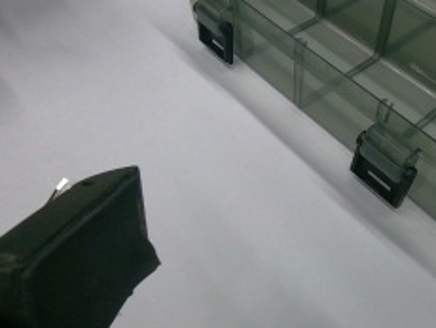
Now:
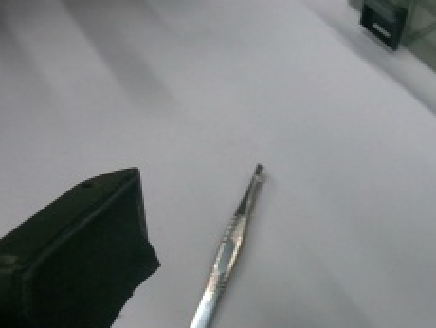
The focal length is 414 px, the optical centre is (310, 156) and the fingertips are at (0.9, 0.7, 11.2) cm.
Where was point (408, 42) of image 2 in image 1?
[245, 57]
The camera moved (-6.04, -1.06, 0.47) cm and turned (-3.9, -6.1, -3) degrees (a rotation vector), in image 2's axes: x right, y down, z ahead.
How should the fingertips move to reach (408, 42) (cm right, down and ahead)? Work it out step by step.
In image 1: (245, 57)
Lens distortion: small
Corrected for the turn = (245, 57) rotated by (3.9, 6.1, 3) degrees = (295, 26)
Parallax in x = 295 - 408 = -113 px
Pixels from centre = 295 - 310 = -15 px
Depth = (focal length · move right - pixels from centre · move ahead) / parallax = (414 · (-6.04) - (-15) · 0.47) / (-113) = (-2500.56 - (-7.05)) / (-113) = -2493.51 / (-113) = 22.1 cm
Right of the camera = (x - centre x) · depth / focal length = (408 - 310) · 22.1 / 414 = 5.2 cm
Down from the camera = (y - centre y) · depth / focal length = (42 - 156) · 22.1 / 414 = -6.1 cm
Offset = (right, down, depth) - fingertips = (5.2, -6.1, 22.1) - (0.9, 0.7, 11.2) = (4.3, -6.8, 10.9) cm
Between the fingers? no
